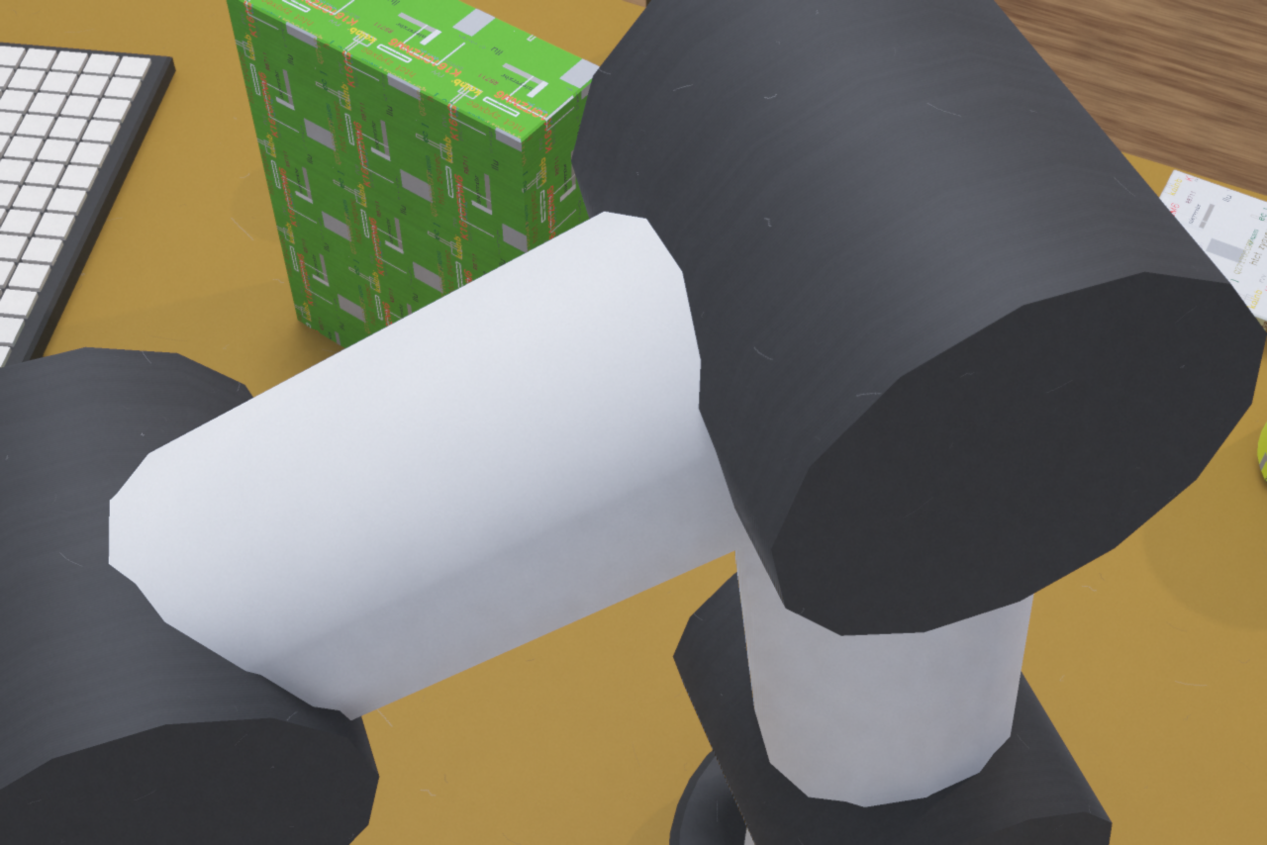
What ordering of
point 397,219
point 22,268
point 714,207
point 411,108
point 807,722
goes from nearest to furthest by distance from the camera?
point 714,207 < point 807,722 < point 411,108 < point 397,219 < point 22,268

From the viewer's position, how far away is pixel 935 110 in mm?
305

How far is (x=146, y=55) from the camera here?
3.105ft

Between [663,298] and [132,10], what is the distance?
777mm

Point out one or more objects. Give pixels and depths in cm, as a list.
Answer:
- box (406,148): 66.8 cm

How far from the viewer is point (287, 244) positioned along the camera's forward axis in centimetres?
78.6

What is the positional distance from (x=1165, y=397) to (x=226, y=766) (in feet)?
0.725

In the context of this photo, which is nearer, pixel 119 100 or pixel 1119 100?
pixel 119 100

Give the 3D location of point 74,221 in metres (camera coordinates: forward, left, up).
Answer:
(0.858, 0.299, 0.108)

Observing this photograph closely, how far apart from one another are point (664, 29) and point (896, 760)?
225 mm

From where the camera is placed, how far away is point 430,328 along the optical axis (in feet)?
1.172

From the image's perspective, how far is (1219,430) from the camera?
1.092 ft

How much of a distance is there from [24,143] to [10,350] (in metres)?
0.155

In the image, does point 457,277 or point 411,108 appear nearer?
point 411,108

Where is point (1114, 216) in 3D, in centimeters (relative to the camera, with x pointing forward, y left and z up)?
(29.0, -8.7, 3.7)

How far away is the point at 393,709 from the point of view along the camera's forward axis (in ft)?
2.267

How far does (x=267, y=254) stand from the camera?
2.832 feet

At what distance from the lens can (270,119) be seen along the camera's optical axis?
719mm
